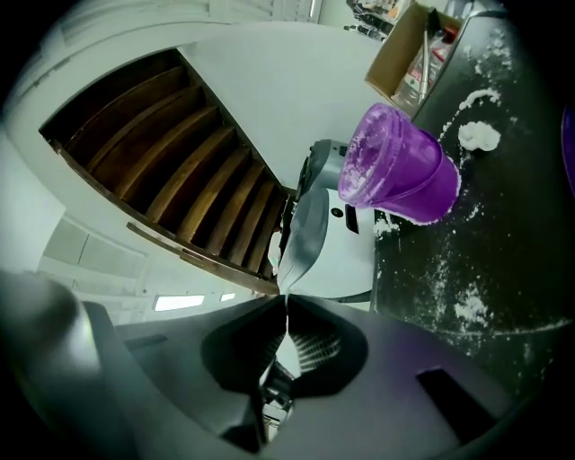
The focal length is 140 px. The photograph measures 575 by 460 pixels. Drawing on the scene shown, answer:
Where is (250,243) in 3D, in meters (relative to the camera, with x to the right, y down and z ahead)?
(-0.400, 0.165, 1.422)

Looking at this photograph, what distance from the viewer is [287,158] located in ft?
4.690

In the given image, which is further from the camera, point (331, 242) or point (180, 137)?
point (180, 137)

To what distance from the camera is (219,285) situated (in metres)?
3.309

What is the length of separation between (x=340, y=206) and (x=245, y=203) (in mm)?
1082

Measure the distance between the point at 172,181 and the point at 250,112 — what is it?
927 millimetres

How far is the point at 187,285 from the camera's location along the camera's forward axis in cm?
201.6

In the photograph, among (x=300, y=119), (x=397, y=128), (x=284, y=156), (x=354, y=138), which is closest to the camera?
(x=397, y=128)

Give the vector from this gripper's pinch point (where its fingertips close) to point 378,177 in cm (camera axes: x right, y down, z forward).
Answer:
(11.1, -11.0, 2.5)

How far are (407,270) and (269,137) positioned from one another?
1.510m

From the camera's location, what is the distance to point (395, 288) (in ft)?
0.685

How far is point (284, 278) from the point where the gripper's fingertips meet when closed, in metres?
0.510

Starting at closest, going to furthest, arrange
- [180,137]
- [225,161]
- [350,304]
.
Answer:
[350,304]
[180,137]
[225,161]

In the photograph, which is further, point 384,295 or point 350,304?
point 350,304

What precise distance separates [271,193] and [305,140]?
0.810 meters

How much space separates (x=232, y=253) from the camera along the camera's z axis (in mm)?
1305

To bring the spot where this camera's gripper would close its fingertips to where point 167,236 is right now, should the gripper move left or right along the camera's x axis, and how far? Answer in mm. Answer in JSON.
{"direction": "left", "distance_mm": 800}

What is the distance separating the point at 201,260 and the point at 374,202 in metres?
1.719

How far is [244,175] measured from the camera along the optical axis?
1.456 m

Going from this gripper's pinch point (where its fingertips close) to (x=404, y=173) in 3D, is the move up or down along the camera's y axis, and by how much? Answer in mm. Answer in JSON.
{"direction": "up", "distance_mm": 115}

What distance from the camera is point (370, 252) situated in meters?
0.436

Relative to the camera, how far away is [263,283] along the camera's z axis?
1472 mm

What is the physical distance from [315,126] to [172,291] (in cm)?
291.0

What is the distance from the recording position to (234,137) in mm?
1230

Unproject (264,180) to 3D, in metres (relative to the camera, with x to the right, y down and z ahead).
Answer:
(-0.307, -0.642, 1.752)

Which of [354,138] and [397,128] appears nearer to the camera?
[397,128]

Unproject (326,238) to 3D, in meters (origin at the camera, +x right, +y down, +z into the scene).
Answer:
(0.137, 0.038, 0.460)
